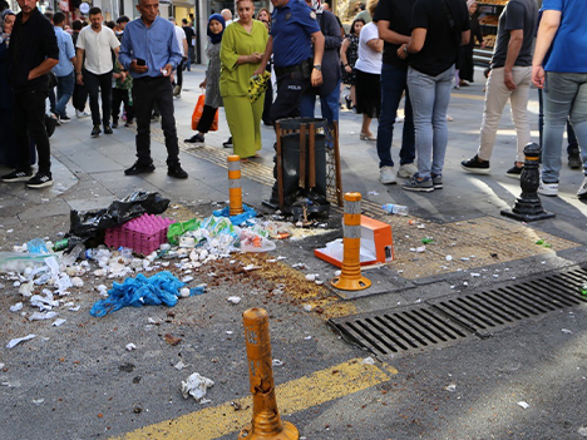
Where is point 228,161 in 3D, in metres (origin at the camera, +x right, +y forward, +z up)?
(-0.59, 6.45, 0.54)

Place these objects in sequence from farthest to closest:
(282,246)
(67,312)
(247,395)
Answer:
(282,246) → (67,312) → (247,395)

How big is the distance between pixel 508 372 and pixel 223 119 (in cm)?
1019

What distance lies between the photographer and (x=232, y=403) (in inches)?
135

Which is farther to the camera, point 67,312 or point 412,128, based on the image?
point 412,128

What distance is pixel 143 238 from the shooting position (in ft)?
18.0

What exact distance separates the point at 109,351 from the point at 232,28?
5.18m

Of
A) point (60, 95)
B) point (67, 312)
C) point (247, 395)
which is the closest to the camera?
point (247, 395)

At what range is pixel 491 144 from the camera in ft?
26.7

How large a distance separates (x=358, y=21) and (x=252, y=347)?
38.5 feet

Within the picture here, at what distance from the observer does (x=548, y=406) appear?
3.39 meters

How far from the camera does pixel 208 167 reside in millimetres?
8890

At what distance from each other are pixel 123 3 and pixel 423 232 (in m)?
34.4

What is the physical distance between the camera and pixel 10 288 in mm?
4886

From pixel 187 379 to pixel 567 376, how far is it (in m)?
1.91

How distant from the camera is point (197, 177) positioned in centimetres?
833

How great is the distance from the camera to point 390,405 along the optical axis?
11.1ft

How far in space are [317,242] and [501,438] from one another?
2847mm

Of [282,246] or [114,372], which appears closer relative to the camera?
[114,372]

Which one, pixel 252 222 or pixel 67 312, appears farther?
pixel 252 222

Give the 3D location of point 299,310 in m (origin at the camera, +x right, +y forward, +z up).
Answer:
(0.03, 4.46, -0.56)

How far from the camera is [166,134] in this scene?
8300 millimetres

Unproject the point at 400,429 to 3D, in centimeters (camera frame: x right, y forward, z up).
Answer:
(47, 319, -93)
